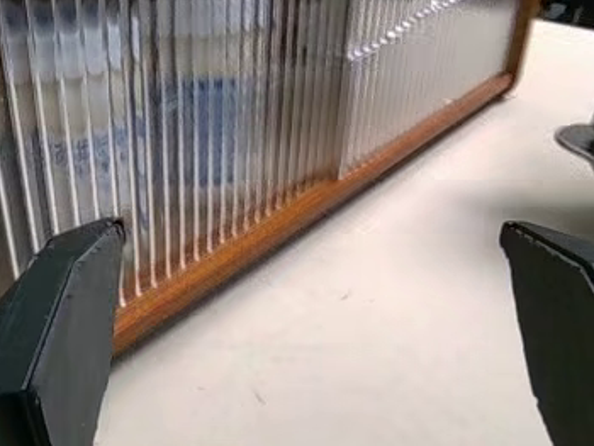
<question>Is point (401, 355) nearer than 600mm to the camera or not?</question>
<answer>yep</answer>
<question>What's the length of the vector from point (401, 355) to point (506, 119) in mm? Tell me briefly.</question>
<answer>About 277mm.</answer>
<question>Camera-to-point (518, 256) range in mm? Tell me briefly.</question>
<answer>Approximately 110mm.</answer>
